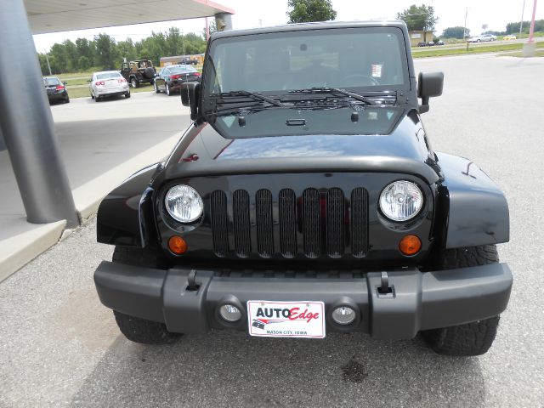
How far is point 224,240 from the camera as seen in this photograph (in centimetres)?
213

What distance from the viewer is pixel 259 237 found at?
6.86ft

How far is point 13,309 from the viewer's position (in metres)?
3.24

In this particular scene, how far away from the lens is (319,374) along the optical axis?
241 cm

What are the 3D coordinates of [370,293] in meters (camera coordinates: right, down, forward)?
(0.40, 0.37, 1.89)

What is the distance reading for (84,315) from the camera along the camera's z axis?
10.2 feet

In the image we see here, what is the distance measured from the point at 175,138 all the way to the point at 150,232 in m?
7.16

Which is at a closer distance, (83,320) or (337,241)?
(337,241)

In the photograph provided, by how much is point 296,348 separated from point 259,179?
1.11 m

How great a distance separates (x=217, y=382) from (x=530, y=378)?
5.13ft

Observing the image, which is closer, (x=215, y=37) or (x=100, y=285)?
(x=100, y=285)

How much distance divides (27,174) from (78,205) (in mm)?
748

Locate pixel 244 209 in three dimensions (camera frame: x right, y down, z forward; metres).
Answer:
(-0.12, 0.02, 2.07)

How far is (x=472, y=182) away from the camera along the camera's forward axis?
85.4 inches

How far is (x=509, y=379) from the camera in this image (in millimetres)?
2289

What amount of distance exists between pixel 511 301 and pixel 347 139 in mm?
1656

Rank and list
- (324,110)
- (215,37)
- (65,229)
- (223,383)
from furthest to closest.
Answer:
(65,229), (215,37), (324,110), (223,383)

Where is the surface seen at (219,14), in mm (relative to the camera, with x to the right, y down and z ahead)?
(-1902, -6881, 16812)

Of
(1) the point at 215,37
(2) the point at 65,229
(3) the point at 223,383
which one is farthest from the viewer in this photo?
(2) the point at 65,229

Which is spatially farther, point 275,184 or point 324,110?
point 324,110

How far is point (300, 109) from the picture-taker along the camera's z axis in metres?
2.92

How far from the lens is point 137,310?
6.97 feet

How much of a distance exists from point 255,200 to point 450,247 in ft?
2.86
